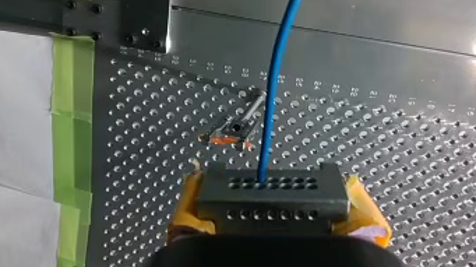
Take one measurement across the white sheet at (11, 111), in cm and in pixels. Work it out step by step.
Physical size ≈ 19.7 cm
Opposite edges: (11, 32), (11, 186)
Size in pixels = 186 - 32 = 154 px
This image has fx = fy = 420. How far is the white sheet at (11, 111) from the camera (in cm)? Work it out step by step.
Depth = focal length × physical size / size in pixels = 420 × 19.7 / 154 = 53.7 cm
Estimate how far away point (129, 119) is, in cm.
49.4
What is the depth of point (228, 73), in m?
0.46
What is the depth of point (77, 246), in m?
0.56
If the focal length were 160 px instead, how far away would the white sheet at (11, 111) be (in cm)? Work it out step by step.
Depth = focal length × physical size / size in pixels = 160 × 19.7 / 154 = 20.5 cm
